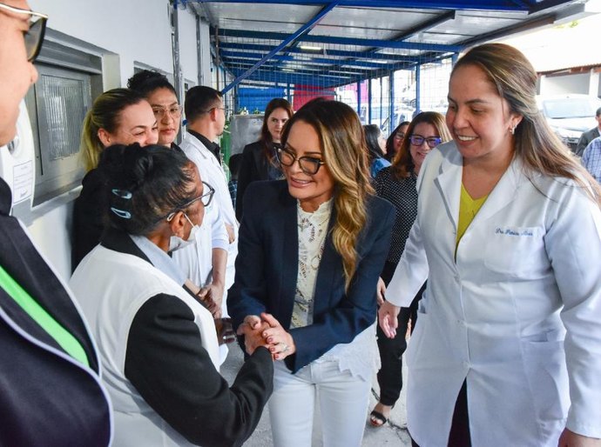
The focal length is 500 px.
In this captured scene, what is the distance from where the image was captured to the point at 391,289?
205 cm

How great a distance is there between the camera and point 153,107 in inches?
114

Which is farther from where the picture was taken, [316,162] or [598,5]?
[598,5]

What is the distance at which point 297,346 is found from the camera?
61.6 inches

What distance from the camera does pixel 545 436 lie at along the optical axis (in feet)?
4.95

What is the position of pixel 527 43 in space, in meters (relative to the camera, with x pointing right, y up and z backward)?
(8.12, 6.43, -17.95)

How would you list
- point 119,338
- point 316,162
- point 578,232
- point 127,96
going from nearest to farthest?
1. point 119,338
2. point 578,232
3. point 316,162
4. point 127,96

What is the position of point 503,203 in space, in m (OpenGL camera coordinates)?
(0.61, 0.06, -1.50)

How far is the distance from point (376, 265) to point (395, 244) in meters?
1.17

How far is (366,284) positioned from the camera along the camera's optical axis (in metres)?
1.69

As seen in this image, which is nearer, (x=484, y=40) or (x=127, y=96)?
(x=127, y=96)

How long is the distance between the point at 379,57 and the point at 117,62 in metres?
6.55

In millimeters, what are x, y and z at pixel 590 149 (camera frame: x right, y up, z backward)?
(3086, 794, -5348)

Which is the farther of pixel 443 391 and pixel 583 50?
pixel 583 50

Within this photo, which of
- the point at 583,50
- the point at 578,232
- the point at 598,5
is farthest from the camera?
the point at 583,50

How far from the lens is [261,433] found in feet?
9.11

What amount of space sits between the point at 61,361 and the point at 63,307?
0.11m

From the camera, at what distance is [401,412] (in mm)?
3023

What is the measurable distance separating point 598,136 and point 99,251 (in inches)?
239

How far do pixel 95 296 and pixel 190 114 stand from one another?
247 centimetres

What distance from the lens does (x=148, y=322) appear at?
3.53ft

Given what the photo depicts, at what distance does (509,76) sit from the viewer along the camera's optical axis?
4.75 ft

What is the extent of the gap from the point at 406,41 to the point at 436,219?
6.00 m
